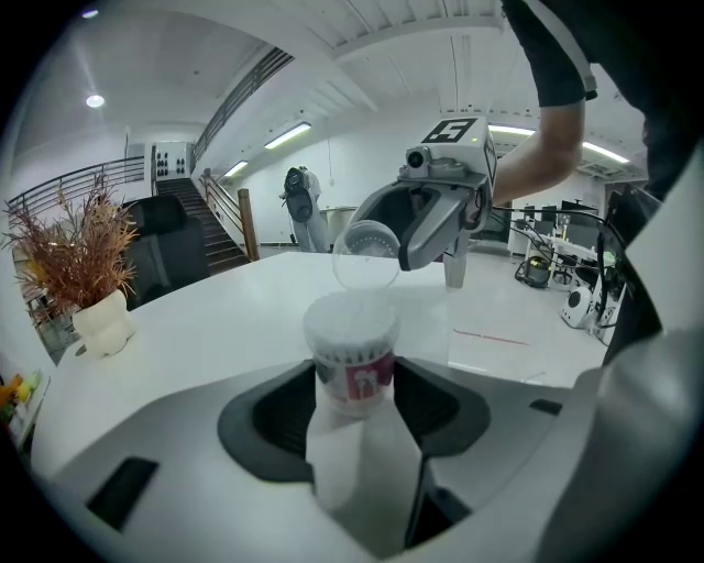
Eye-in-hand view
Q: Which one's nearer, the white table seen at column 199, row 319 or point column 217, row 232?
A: I'd say the white table seen at column 199, row 319.
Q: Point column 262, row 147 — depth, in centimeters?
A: Depth: 300.7 cm.
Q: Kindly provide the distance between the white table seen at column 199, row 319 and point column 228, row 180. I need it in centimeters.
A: Around 636.4 cm, point to point.
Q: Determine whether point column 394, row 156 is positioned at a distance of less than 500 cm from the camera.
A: yes
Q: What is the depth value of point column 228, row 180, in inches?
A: 162.3 in.
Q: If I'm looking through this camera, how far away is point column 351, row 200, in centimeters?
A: 284.3 cm from the camera.
